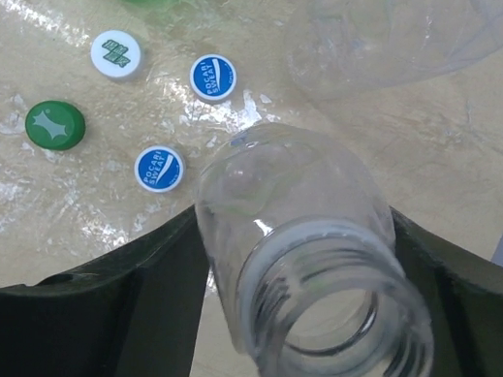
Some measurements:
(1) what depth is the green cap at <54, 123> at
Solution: The camera is 22.1 cm from the green cap at <54, 123>.
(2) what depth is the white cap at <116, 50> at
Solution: The camera is 22.8 cm from the white cap at <116, 50>.
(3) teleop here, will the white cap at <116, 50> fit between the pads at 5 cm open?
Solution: yes
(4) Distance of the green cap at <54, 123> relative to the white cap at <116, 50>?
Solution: About 5.6 cm.
